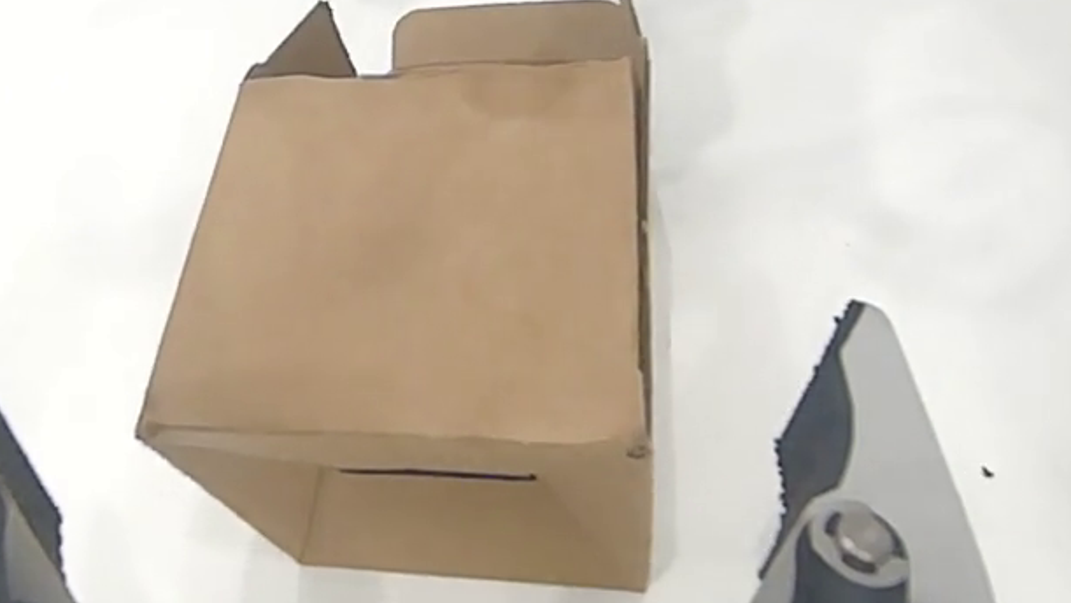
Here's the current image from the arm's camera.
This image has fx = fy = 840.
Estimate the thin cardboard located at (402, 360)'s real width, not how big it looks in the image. 8 cm
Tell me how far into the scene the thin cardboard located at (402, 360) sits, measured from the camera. 13 cm
